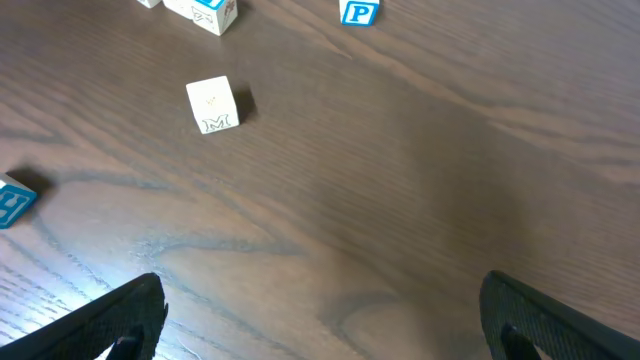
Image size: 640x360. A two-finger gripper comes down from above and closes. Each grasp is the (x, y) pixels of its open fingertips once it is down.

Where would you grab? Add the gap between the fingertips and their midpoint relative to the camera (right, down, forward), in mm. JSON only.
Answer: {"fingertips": [[182, 118], [248, 104]], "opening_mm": 53, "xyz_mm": [-81, -54, 259]}

